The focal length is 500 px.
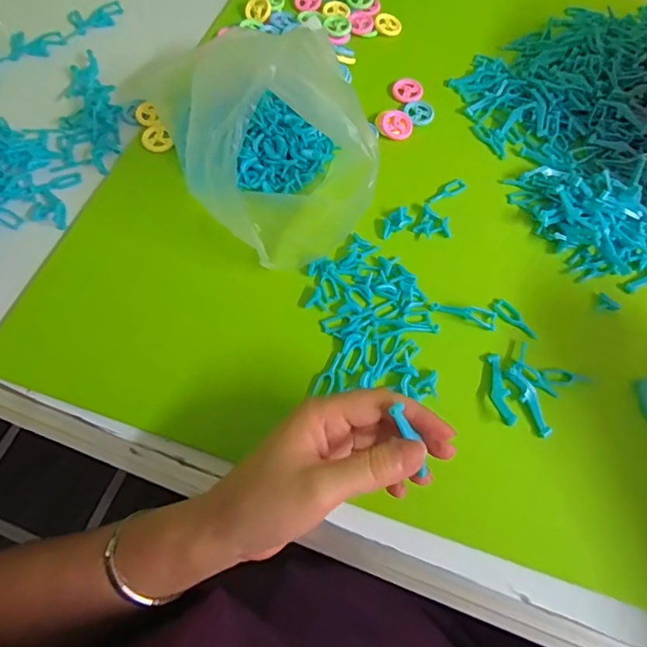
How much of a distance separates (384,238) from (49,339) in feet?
0.898

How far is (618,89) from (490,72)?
0.387ft

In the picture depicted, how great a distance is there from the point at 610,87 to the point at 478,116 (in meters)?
0.120

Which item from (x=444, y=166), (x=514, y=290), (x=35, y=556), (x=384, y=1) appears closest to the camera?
(x=35, y=556)

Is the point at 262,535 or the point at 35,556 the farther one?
the point at 35,556

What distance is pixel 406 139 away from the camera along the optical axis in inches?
17.16

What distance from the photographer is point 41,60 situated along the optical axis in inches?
18.63

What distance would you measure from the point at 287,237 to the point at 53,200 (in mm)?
200

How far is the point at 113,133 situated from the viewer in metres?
0.450

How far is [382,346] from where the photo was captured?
373 millimetres

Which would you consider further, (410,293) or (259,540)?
(410,293)

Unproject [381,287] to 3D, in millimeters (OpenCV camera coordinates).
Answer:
(47, -30, 386)

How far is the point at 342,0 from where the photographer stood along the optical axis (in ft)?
1.598

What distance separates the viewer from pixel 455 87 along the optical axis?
17.87 inches

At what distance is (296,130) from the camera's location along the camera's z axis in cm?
42.3

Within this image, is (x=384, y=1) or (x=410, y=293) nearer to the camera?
(x=410, y=293)

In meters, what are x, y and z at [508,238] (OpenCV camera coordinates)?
(0.158, -0.073, 0.403)

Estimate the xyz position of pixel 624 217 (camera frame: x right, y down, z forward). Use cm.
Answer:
(24.7, -8.7, 37.9)

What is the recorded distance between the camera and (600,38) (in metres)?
0.435

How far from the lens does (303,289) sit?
15.55 inches

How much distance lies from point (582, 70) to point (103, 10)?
0.482m

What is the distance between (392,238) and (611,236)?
179mm

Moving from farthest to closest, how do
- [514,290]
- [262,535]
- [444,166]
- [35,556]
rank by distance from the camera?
[444,166] > [514,290] > [35,556] > [262,535]
